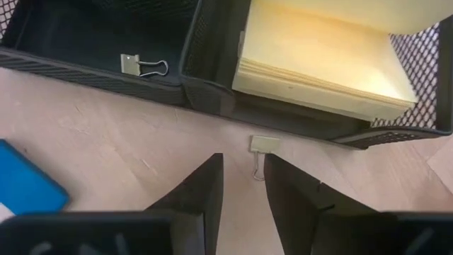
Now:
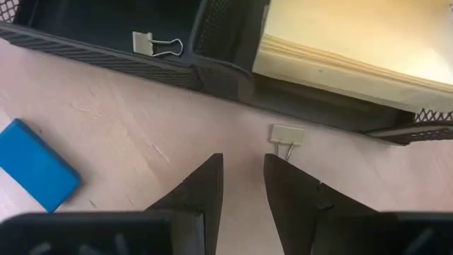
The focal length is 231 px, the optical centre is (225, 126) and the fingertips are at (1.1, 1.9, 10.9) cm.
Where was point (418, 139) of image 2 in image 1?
[374, 143]
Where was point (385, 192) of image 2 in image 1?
[352, 192]
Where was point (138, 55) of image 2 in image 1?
[127, 75]
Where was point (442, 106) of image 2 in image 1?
[389, 115]
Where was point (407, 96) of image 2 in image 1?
[361, 108]
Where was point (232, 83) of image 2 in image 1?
[215, 100]
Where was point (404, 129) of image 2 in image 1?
[362, 134]
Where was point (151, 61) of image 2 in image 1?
[140, 81]
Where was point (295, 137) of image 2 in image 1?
[272, 146]
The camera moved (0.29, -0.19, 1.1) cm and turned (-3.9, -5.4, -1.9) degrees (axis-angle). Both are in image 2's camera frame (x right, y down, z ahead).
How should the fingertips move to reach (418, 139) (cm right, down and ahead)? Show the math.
In image 1: (374, 143)
Lens distortion: small
Without the rotation = (374, 143) rotated by (3.9, 5.4, 1.9) degrees = (406, 133)
Parallax in x = 406 - 418 = -12 px
Pixels from centre = 406 - 225 = 181 px
Depth = (focal length * move right - pixels from centre * move ahead) / parallax = (231 * 0.29 - 181 * 1.1) / (-12) = (66.99 - 199.1) / (-12) = -132.11 / (-12) = 11.0 cm
Right of the camera = (x - centre x) * depth / focal length = (418 - 225) * 11.0 / 231 = 9.2 cm
Down from the camera = (y - centre y) * depth / focal length = (139 - 126) * 11.0 / 231 = 0.6 cm
From the fingertips = (right, down, depth) - fingertips = (9.2, 0.6, 11.0) - (1.1, 1.9, 10.9) = (8.1, -1.3, 0.1) cm
If I closed now, would that point be between the fingertips? no
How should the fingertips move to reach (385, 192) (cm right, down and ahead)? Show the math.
In image 1: (352, 192)
Lens distortion: small
Without the rotation = (352, 192) rotated by (3.9, 5.4, 1.9) degrees = (377, 183)
Parallax in y = 183 - 192 = -9 px, too small to triangulate
Estimated depth ≈ 11.4 cm
Right of the camera = (x - centre x) * depth / focal length = (385 - 225) * 11.4 / 231 = 7.9 cm
Down from the camera = (y - centre y) * depth / focal length = (192 - 126) * 11.4 / 231 = 3.3 cm
From the fingertips = (right, down, depth) - fingertips = (7.9, 3.3, 11.4) - (1.1, 1.9, 10.9) = (6.8, 1.4, 0.5) cm
If I closed now, would that point be between the fingertips? no
